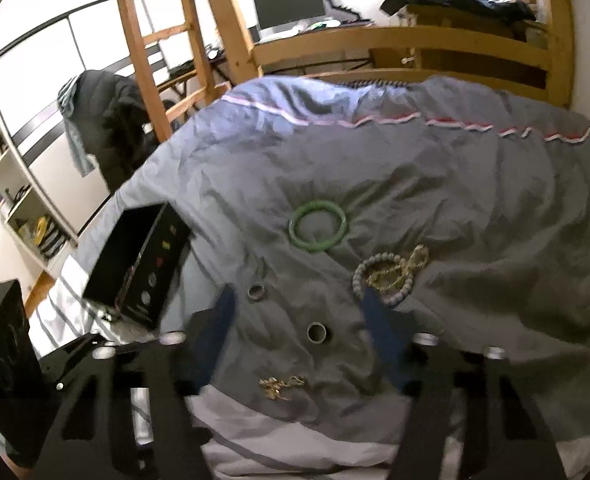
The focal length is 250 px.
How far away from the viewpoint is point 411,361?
2.81 inches

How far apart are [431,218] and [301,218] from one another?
0.167 meters

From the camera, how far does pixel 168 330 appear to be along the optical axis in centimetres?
26.9

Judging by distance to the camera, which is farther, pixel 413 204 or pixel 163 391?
pixel 413 204

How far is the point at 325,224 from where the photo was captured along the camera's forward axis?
0.319 metres

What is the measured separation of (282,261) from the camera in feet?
0.936

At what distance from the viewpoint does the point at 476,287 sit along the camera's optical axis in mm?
192

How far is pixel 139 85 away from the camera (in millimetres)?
520

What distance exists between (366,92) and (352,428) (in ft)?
2.027

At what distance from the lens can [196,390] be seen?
0.067 m

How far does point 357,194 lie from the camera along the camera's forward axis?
32.0 centimetres

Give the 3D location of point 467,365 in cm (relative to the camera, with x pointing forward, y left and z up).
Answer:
(6.1, -5.6, -4.2)

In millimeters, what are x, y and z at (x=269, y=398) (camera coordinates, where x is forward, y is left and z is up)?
(201, 25, -148)

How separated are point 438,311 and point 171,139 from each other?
58.1 centimetres

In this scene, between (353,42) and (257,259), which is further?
(353,42)

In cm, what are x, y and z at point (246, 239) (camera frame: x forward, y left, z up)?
(32.5, 6.3, 0.1)

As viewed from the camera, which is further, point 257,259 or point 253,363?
point 257,259

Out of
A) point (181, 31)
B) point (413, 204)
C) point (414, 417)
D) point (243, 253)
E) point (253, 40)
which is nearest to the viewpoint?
point (414, 417)

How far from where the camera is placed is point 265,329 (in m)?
0.247

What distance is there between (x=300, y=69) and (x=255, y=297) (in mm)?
1946

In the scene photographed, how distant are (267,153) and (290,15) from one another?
5.328 feet

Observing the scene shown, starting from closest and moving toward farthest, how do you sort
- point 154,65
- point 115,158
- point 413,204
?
point 413,204 → point 115,158 → point 154,65

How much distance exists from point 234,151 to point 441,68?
700 mm
